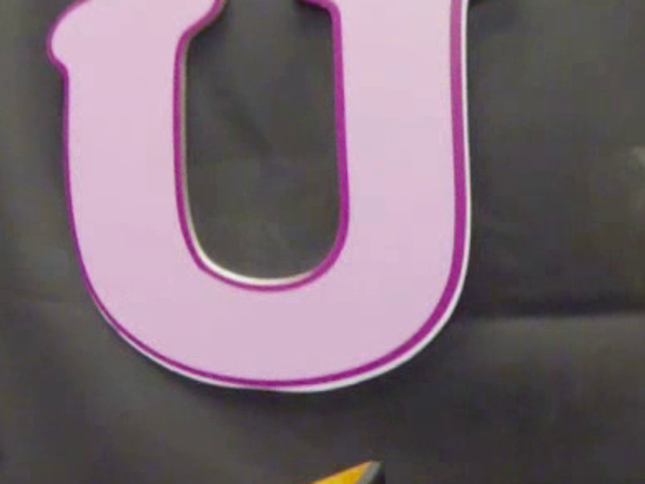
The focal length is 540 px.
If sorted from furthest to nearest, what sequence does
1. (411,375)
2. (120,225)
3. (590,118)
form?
(120,225), (411,375), (590,118)

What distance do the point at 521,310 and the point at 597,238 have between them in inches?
2.62

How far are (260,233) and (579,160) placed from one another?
20.0 cm

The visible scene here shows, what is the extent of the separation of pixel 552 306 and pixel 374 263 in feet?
0.358

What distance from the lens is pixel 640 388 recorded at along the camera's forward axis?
284mm

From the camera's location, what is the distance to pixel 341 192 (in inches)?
12.46

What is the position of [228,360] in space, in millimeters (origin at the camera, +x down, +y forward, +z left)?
(87, 357, 67)

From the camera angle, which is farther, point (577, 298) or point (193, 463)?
point (193, 463)

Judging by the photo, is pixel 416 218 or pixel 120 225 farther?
pixel 120 225

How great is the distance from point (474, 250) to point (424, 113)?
0.094m

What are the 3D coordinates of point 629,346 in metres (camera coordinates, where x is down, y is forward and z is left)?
(0.074, 0.284, -0.181)

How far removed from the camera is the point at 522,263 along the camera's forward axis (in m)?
0.297

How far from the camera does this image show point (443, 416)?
322 millimetres

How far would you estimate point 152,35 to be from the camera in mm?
353

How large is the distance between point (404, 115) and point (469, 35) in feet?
0.223

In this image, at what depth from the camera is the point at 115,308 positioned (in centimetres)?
38.3

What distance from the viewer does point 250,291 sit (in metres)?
0.347

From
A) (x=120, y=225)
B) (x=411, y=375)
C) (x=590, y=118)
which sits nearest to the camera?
(x=590, y=118)

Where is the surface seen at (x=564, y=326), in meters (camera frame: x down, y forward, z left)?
(0.058, 0.294, -0.140)

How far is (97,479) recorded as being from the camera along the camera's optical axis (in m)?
0.420

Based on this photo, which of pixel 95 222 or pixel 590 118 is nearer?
pixel 590 118

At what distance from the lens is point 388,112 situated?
11.93 inches
